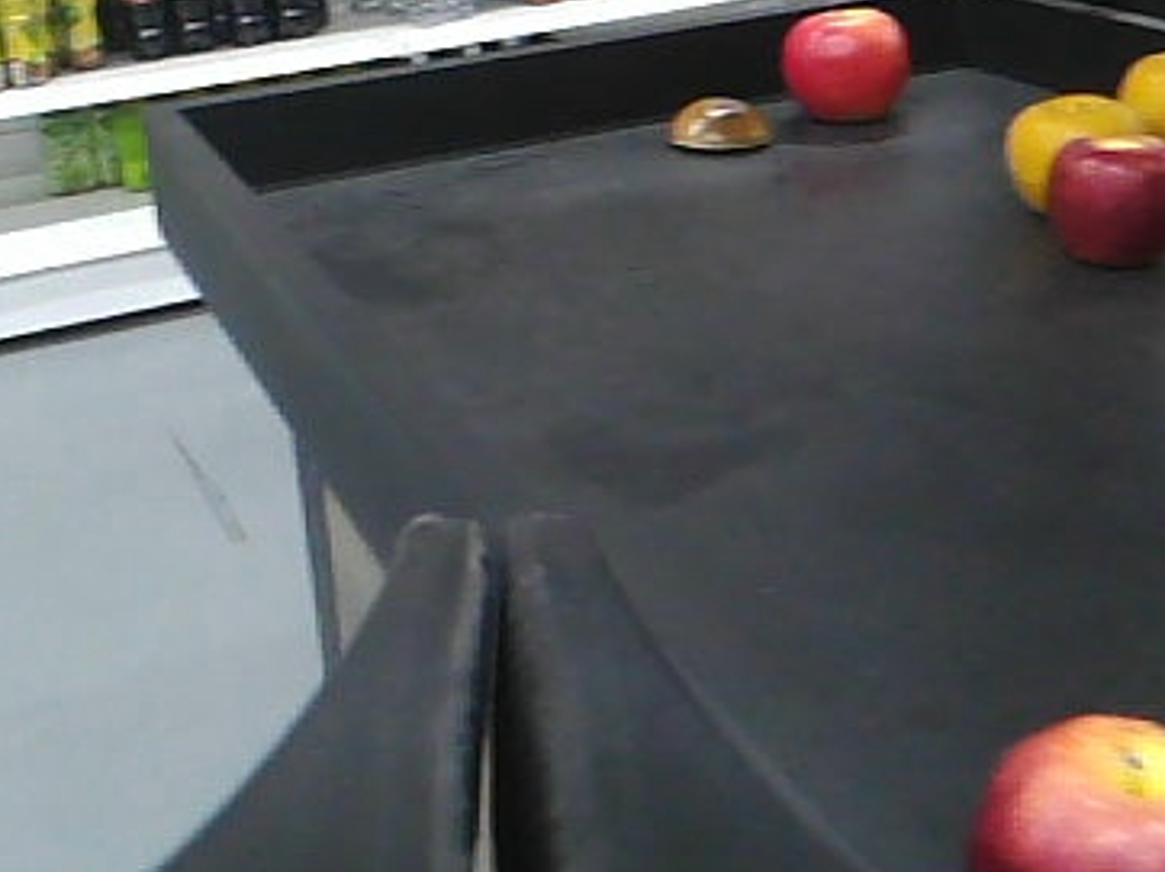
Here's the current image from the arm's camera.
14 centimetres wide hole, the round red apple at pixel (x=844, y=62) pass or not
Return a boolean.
true
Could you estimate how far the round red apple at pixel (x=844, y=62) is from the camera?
47.3 inches
